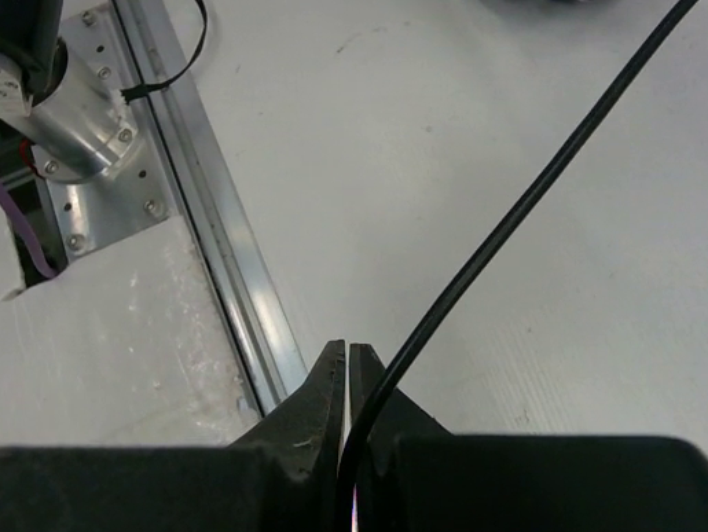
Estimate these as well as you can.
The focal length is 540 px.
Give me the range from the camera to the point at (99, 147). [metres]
0.383 m
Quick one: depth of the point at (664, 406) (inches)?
13.1 in
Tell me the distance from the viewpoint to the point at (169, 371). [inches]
14.2 in
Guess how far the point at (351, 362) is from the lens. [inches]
4.9 in
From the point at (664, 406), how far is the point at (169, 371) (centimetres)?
31.6 cm
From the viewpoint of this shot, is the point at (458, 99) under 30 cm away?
no
